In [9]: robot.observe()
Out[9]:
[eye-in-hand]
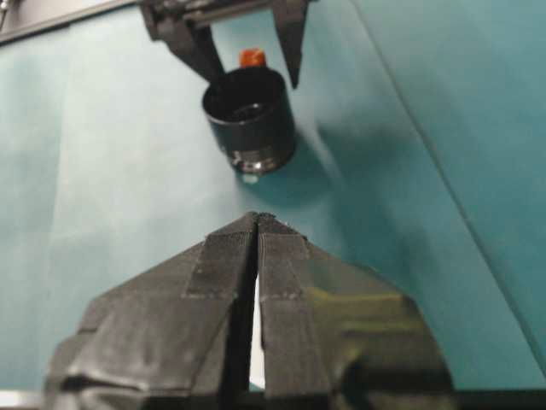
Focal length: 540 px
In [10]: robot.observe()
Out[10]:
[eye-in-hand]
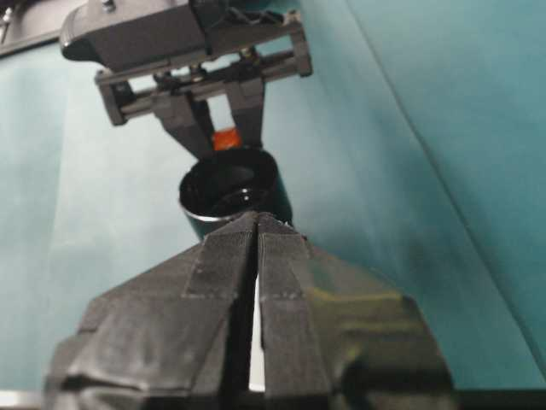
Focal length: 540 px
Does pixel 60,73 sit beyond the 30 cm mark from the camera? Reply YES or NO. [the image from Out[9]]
YES.
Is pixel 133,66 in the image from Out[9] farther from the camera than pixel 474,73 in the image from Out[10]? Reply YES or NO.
YES.
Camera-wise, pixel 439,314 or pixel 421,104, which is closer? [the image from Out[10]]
Pixel 439,314.
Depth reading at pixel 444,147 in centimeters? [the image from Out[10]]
46.2 cm.
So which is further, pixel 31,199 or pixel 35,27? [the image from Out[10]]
Pixel 35,27.
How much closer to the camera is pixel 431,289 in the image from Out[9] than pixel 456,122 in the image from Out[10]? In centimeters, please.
10.5 cm.
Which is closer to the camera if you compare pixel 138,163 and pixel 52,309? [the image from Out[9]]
Pixel 52,309.
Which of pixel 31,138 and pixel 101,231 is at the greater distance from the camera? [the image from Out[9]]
Pixel 31,138.
